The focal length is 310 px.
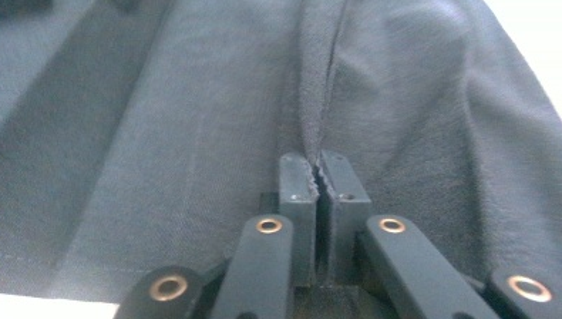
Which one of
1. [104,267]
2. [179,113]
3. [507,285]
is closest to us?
[507,285]

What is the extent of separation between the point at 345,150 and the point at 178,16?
0.391 feet

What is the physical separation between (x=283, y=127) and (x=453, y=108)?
7.8 centimetres

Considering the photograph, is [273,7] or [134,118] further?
[273,7]

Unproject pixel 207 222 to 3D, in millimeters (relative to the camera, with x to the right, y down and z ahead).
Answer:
(-25, 22, 105)

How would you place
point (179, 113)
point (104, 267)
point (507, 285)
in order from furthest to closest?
point (179, 113)
point (104, 267)
point (507, 285)

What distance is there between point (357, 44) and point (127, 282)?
0.510ft

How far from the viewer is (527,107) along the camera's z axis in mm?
148

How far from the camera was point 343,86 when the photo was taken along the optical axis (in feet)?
0.494

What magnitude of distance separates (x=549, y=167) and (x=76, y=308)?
18.0 cm

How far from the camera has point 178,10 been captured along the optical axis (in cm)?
17.2

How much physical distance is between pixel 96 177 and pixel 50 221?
0.020 m

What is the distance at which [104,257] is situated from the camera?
98mm

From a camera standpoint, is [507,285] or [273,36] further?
[273,36]

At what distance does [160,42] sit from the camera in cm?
16.2

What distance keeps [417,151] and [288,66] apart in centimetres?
7.7

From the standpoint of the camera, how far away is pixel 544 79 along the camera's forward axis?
0.545ft

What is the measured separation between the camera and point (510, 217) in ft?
0.359

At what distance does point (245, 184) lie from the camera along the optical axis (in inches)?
4.67

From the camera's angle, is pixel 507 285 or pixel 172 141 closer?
pixel 507 285

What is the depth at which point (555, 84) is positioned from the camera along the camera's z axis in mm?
165

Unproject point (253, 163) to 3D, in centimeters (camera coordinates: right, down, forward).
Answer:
(-1.1, 0.1, 12.5)

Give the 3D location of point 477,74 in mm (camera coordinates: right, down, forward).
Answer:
(104, -45, 162)
